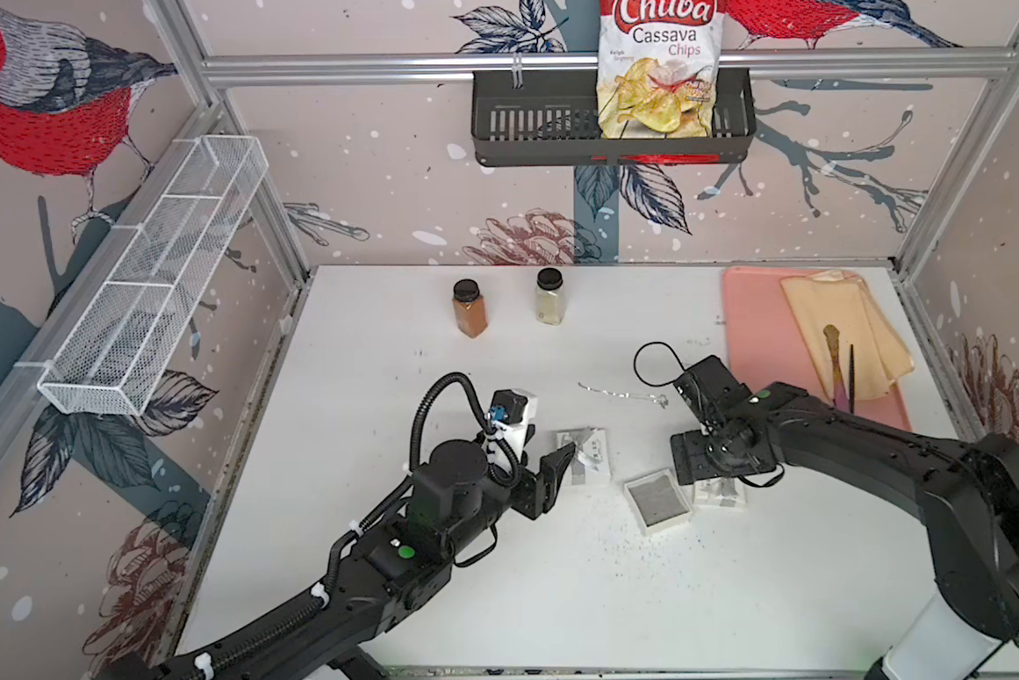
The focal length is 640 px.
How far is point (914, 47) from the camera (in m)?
0.945
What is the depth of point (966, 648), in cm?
54.0
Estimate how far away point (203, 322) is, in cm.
98.1
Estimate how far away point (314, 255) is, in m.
1.250
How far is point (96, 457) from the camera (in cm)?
76.2
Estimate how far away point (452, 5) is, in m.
0.905
